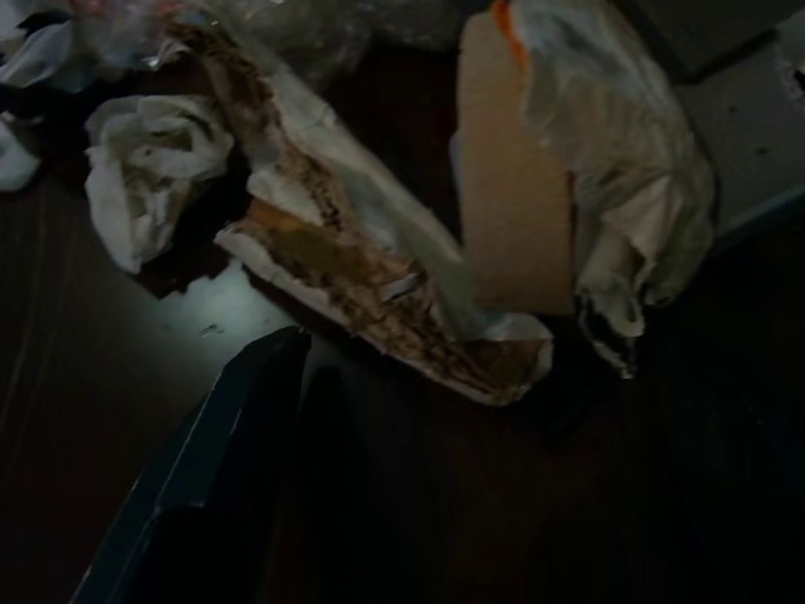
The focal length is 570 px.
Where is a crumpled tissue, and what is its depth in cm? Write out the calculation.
Position in the image: (149, 175)
Edge pixels: (159, 96), (159, 255)
Span in the image = 255 - 96 = 159 px
Real span ≈ 3.8 cm
Depth = focal length * real span / span in the image = 570 * 3.8 / 159 = 13.6 cm
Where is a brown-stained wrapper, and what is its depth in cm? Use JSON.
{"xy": [373, 294], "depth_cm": 10.7}
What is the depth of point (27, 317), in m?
0.133
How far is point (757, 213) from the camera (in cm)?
9.5
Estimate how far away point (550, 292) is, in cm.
9.5
